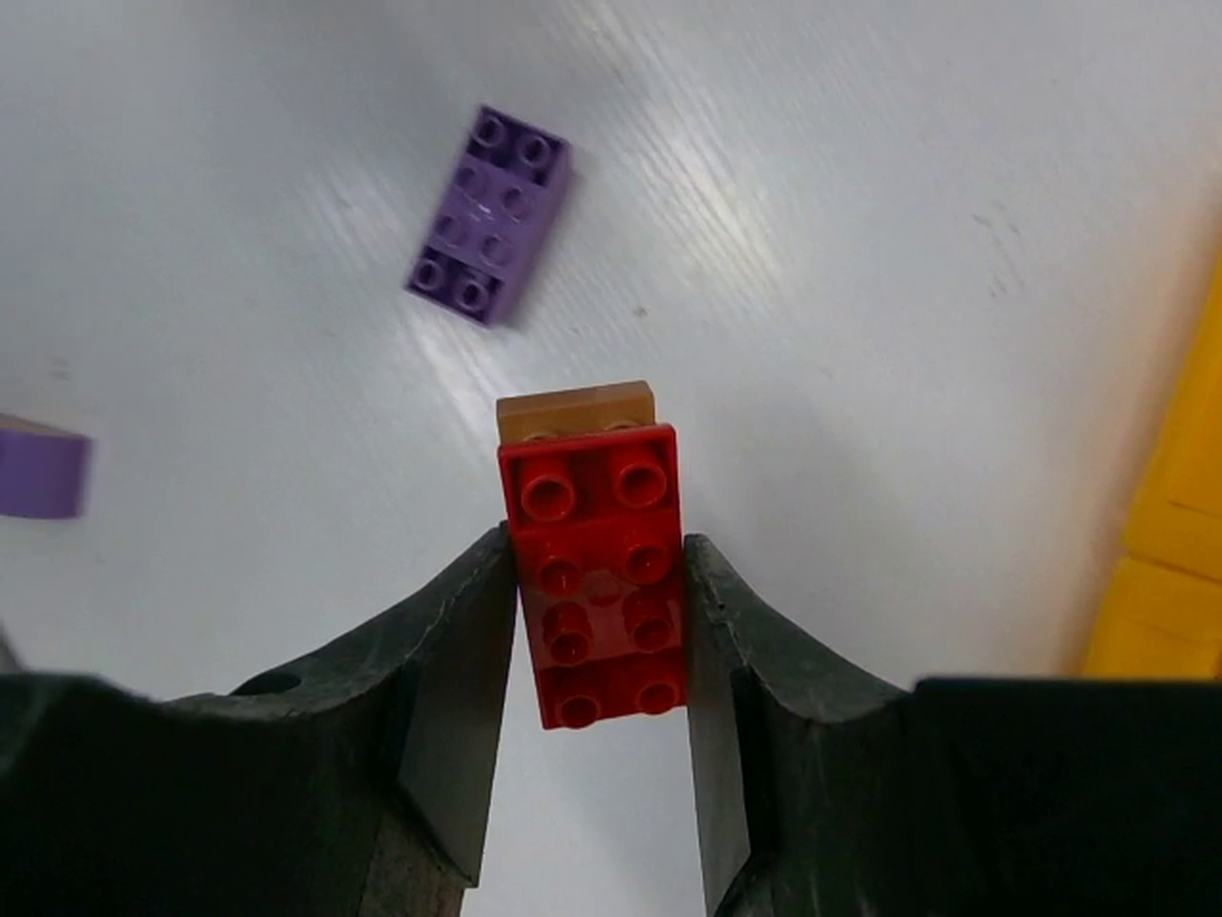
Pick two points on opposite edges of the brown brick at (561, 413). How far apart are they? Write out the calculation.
Physical span ≈ 3.1 cm
Edge pixels: (497, 423), (654, 401)
Apparent span = √((654 − 497)² + (423 − 401)²) = 159 px
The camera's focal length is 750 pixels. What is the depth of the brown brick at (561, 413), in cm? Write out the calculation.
Distance from the camera = focal length × physical span ÷ apparent span = 750 × 3.1 ÷ 159 = 14.6 cm
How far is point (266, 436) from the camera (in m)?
0.272
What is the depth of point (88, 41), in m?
0.271
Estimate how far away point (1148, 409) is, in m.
0.227
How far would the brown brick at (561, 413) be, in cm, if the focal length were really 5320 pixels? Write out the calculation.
Distance from the camera = focal length × physical span ÷ apparent span = 5320 × 3.1 ÷ 159 = 103.7 cm
